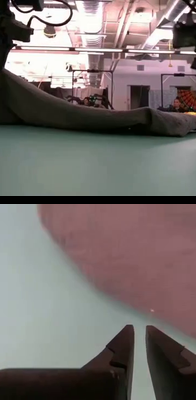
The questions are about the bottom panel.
fingertips to the towel at pixel (192, 264), forward component along the approach axis only? Roughly is fine.
95 mm.
Left or right of the claw is the towel at pixel (192, 264)?
Right.
